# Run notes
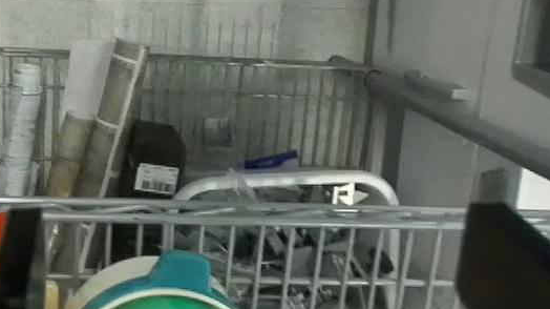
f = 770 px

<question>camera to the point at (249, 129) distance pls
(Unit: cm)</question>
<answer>about 113.4 centimetres</answer>
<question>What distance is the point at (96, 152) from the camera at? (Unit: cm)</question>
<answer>about 100.1 centimetres</answer>
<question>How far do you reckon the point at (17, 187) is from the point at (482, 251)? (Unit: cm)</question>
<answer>about 90.9 centimetres</answer>
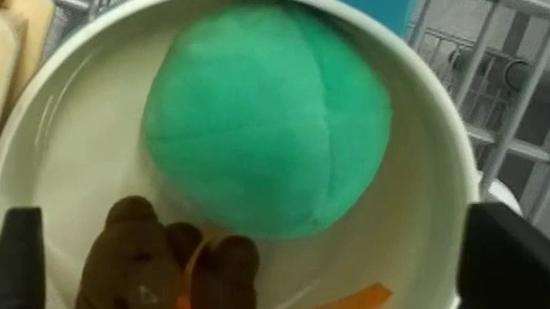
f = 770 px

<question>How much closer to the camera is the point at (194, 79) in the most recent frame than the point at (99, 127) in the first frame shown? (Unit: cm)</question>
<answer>80.5 centimetres</answer>
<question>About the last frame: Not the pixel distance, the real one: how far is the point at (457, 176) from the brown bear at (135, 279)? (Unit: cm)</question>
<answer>about 9.1 centimetres</answer>
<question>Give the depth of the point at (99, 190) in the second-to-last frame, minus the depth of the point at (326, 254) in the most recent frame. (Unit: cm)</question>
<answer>74.7 centimetres</answer>
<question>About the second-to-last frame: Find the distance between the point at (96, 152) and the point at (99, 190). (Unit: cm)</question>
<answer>about 5.1 centimetres</answer>
